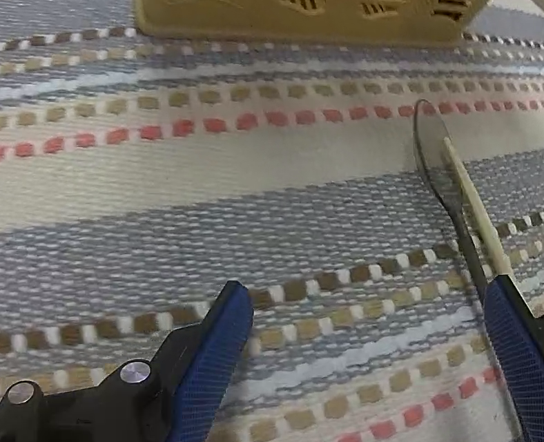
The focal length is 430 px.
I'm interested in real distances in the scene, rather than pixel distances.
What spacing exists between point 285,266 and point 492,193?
10.9cm

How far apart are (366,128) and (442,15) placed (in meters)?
0.084

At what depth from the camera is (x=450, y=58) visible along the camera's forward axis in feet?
0.708

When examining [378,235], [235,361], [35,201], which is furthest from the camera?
[378,235]

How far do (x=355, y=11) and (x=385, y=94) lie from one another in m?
0.043

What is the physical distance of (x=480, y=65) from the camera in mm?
221

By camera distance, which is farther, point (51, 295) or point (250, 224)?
point (250, 224)

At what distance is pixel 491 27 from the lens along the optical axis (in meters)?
0.244

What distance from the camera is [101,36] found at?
17.0 cm

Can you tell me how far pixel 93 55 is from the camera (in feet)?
0.540

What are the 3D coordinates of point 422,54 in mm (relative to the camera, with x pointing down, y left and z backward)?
(-92, -80, -211)

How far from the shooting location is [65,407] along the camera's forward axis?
0.259 ft

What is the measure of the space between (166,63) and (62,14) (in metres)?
0.065

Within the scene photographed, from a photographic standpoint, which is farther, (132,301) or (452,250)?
(452,250)

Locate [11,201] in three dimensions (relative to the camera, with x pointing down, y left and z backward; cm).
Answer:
(-0.4, 9.7, -13.5)

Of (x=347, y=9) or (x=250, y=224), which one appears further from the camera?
(x=347, y=9)

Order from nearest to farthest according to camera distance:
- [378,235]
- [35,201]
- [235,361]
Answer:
[235,361] < [35,201] < [378,235]

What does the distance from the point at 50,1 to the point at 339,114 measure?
15.6 cm

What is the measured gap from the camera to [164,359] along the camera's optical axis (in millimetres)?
92

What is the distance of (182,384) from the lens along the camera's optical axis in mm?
84

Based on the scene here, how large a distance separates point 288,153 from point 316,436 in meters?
0.105

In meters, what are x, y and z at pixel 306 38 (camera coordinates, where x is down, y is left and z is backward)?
(-0.087, -0.014, -0.191)

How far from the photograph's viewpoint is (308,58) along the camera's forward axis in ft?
0.623
